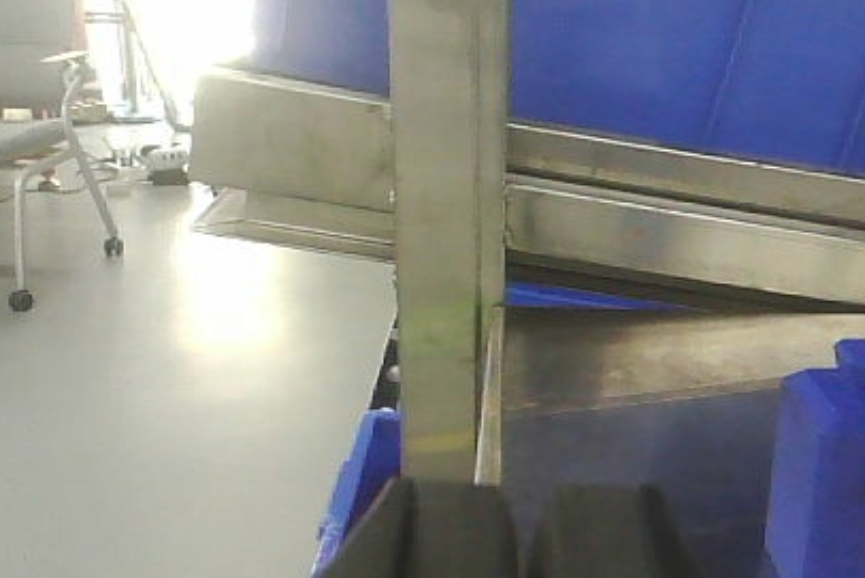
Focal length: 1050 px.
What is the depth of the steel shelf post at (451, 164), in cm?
59.6
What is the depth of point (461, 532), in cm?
10.3
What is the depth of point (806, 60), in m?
0.713
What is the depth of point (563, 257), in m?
0.617
